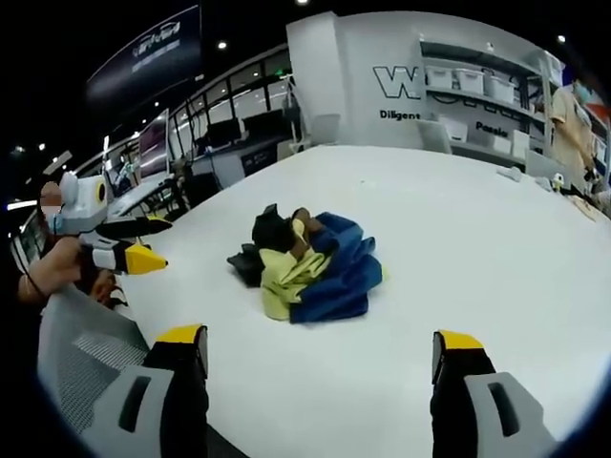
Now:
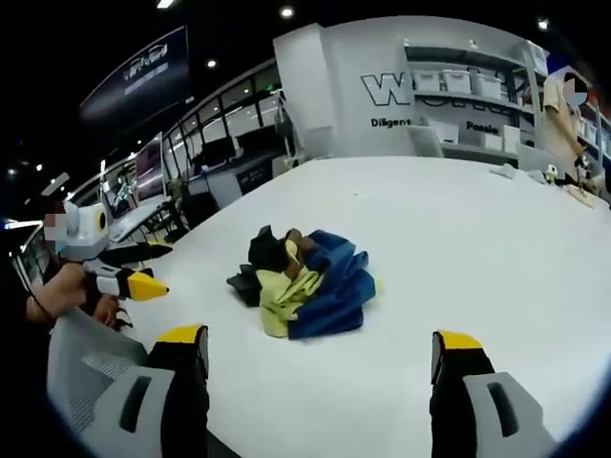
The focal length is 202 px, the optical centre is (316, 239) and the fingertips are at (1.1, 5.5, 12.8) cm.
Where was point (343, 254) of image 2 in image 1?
[351, 238]
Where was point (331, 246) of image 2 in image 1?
[339, 229]
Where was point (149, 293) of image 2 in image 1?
[146, 266]
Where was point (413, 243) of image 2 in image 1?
[420, 234]
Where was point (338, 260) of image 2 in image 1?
[345, 244]
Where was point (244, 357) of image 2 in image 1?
[243, 340]
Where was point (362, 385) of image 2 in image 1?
[364, 375]
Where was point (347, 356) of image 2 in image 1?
[350, 344]
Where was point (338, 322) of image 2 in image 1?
[343, 307]
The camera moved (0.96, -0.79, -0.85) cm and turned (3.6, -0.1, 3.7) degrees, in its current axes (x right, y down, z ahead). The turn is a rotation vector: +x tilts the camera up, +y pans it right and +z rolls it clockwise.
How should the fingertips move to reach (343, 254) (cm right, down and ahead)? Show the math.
Same point in image 1: (351, 238)
Lens distortion: small
With the camera's turn undone = (351, 238) rotated by (-3.6, 0.1, -3.7) degrees = (352, 248)
Disparity in x = 352 - 343 = 9 px, too small to triangulate
Depth by eye: about 23.2 cm
Right of the camera = (x - centre x) * depth / focal length = (343 - 316) * 23.2 / 202 = 3.1 cm
Down from the camera = (y - centre y) * depth / focal length = (254 - 239) * 23.2 / 202 = 1.7 cm
Offset = (right, down, depth) - fingertips = (3.1, 1.7, 23.2) - (1.1, 5.5, 12.8) = (2.0, -3.8, 10.4) cm
If I closed now, would that point be between the fingertips? no
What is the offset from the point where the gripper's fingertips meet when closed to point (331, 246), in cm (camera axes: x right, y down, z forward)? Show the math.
Same point in image 1: (339, 229)
Lens distortion: small
With the camera's turn undone = (339, 229) rotated by (-3.6, 0.1, -3.7) degrees = (339, 240)
Disparity in x = 339 - 331 = 8 px, too small to triangulate
Depth by eye: about 26.6 cm
Right of the camera = (x - centre x) * depth / focal length = (331 - 316) * 26.6 / 202 = 2.0 cm
Down from the camera = (y - centre y) * depth / focal length = (246 - 239) * 26.6 / 202 = 0.9 cm
Offset = (right, down, depth) - fingertips = (2.0, 0.9, 26.6) - (1.1, 5.5, 12.8) = (0.9, -4.6, 13.8) cm
If I closed now, would that point be between the fingertips? no
